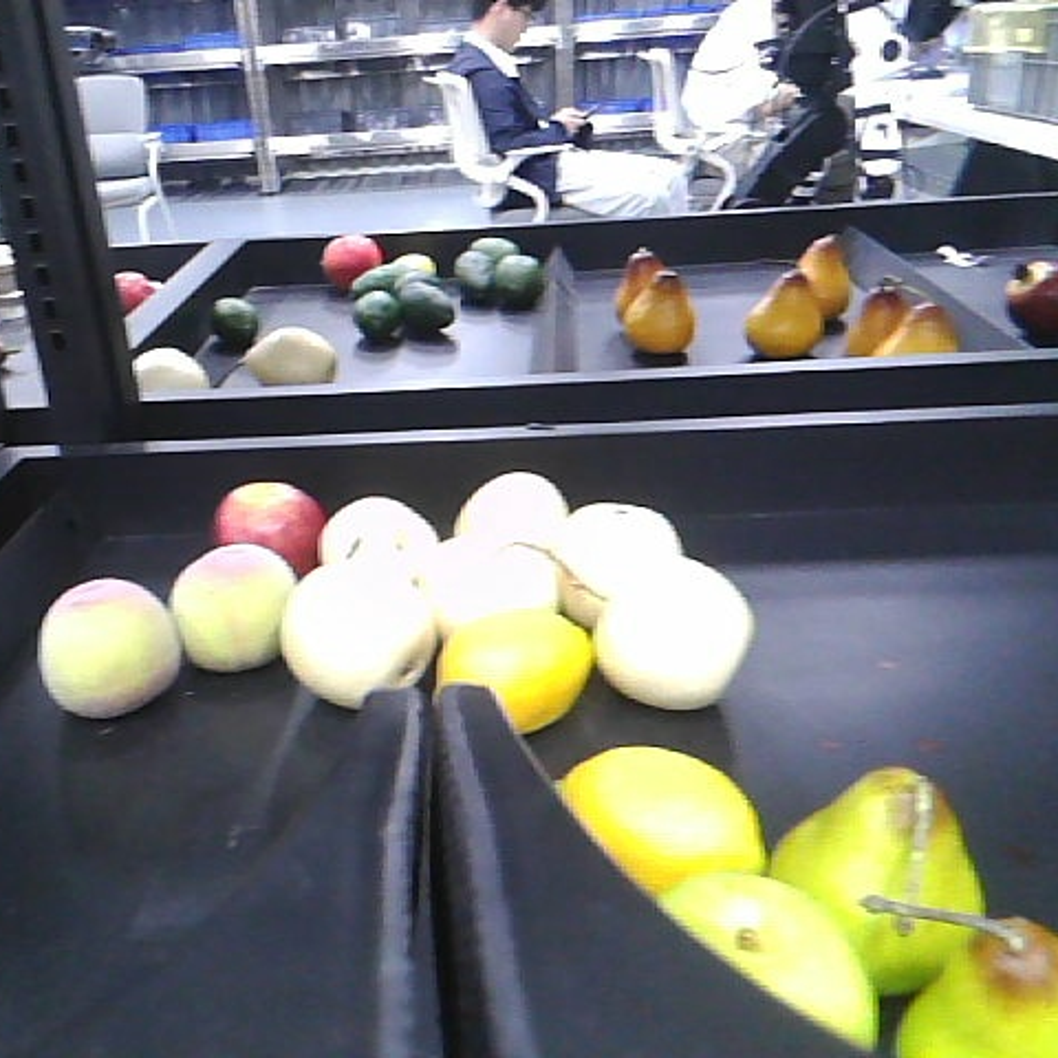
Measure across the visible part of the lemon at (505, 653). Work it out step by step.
True span ≈ 7.3 cm
Endpoints: (459, 626), (579, 696)
Apparent span = √((579 − 459)² + (696 − 626)²) = 139 px
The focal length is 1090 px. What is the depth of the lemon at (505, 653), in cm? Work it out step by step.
Distance from the camera = focal length × true span / apparent span = 1090 × 7.3 / 139 = 57.2 cm
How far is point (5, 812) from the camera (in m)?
0.554
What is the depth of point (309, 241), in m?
1.567
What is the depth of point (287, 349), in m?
1.064
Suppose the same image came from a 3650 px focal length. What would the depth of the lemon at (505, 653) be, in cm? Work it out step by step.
Distance from the camera = focal length × true span / apparent span = 3650 × 7.3 / 139 = 191.7 cm
